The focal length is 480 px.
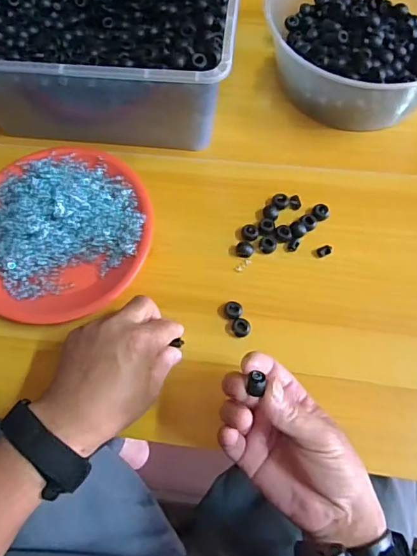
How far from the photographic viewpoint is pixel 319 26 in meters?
0.539

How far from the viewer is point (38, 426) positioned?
353 millimetres

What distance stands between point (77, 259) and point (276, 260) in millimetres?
205

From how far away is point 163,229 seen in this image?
0.503 meters

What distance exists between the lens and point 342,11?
529mm

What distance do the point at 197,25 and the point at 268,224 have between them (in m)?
0.217

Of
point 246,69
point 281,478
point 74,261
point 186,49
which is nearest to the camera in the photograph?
point 281,478

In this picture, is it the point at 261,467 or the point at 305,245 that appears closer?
the point at 261,467

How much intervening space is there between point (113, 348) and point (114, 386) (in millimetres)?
29

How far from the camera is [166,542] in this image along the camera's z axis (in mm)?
514

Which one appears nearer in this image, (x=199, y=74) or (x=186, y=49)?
(x=199, y=74)

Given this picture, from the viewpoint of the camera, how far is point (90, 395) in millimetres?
366

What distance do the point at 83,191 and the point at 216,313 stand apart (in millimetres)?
187

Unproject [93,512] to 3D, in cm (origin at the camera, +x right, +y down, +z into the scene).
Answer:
(-11.9, 23.6, 50.5)

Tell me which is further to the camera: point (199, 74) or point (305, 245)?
point (305, 245)

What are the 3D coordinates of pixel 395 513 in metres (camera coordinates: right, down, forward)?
(0.191, 0.240, 0.527)

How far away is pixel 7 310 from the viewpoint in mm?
475

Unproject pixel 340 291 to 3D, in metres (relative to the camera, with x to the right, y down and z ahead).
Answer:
(0.133, 0.011, 0.494)

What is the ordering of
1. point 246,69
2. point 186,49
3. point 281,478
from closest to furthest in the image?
point 281,478 → point 186,49 → point 246,69

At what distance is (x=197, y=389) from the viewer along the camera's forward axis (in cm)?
45.6

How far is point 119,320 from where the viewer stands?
393mm

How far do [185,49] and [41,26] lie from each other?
0.650 ft

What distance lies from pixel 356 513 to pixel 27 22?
569 millimetres
